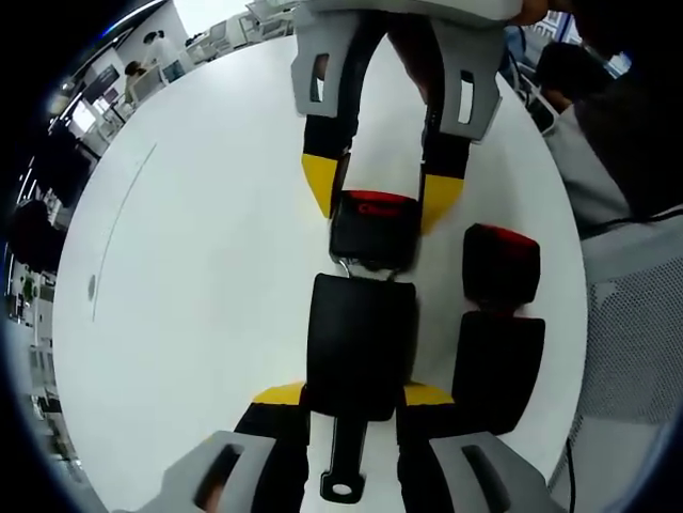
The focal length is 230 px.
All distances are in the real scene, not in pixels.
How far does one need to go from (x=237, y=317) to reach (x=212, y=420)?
87mm

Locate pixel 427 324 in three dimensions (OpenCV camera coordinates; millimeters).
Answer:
(48, 32, 132)

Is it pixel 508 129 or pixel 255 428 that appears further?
pixel 508 129

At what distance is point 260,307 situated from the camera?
0.457 ft

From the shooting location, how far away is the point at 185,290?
0.475 feet

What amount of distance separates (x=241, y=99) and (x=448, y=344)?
0.347 m

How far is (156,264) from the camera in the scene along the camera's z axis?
15.2cm

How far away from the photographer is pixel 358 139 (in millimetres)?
169

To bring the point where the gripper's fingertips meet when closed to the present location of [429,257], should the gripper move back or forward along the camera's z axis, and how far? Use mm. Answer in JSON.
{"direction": "forward", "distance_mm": 26}

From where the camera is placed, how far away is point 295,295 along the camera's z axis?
0.140 m

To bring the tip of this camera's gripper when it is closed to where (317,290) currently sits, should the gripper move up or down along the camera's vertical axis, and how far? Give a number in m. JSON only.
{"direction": "up", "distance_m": 0.050}

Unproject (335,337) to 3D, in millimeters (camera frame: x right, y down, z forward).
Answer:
(-7, 30, 102)

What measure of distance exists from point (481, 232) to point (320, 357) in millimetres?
113

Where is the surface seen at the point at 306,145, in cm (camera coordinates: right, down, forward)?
(-2.5, -7.4, 11.4)

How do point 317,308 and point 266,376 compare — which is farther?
point 266,376

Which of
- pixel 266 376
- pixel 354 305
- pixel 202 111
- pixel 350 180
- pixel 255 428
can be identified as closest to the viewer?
pixel 255 428

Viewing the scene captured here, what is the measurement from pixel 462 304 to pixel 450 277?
0.76 inches

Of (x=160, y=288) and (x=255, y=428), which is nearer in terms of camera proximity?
(x=255, y=428)

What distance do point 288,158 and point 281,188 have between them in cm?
3.2

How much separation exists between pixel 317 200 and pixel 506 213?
0.149 m

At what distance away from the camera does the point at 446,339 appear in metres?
0.129

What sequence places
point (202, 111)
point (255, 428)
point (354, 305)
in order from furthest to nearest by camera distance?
point (202, 111) → point (354, 305) → point (255, 428)

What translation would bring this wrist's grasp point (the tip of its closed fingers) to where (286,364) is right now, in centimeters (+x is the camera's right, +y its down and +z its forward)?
(-4.3, -0.1, 1.4)

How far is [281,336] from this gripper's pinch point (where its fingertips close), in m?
0.054

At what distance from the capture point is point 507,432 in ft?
0.288

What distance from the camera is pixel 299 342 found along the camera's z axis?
13.3 cm

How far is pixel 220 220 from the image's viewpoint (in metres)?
0.157
